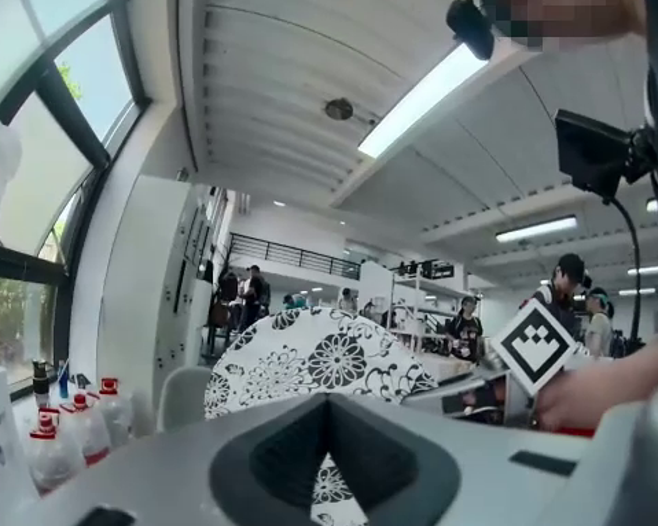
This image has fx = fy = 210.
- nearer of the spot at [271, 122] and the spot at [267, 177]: spot at [271, 122]
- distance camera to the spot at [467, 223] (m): 2.94
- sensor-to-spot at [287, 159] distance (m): 2.43
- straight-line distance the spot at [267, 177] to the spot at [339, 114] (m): 1.60
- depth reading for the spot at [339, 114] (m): 1.36
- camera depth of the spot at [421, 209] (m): 3.04
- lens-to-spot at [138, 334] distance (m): 0.95
